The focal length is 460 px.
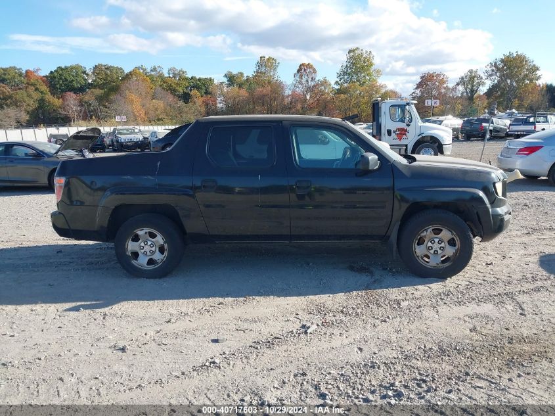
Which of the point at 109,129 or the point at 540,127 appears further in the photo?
the point at 109,129

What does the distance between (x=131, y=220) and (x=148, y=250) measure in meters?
0.40

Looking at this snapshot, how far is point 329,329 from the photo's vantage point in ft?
13.7

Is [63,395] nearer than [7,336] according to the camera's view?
Yes

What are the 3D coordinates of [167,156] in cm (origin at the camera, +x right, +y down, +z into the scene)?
(-127, -60, 532)

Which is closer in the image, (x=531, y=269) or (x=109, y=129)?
(x=531, y=269)

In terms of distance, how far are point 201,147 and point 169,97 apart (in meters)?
71.8

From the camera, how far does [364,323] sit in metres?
4.27

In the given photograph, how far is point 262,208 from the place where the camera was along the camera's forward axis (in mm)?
5242

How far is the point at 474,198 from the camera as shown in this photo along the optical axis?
5.15m

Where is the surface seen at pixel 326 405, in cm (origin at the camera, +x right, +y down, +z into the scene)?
(32, 131, 308)

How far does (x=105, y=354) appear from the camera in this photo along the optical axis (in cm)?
380

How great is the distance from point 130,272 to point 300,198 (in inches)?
86.0

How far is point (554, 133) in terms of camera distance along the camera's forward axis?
464 inches

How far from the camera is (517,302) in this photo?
15.3 feet

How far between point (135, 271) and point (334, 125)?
288 centimetres

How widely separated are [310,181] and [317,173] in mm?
120

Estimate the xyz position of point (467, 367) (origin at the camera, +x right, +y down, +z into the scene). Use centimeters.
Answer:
(144, 121, 351)

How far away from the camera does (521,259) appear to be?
595 cm

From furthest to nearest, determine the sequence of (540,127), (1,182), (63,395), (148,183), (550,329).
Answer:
1. (540,127)
2. (1,182)
3. (148,183)
4. (550,329)
5. (63,395)

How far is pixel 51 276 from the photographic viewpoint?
570 cm

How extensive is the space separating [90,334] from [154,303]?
2.59 ft

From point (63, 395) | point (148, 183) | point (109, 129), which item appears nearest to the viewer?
point (63, 395)
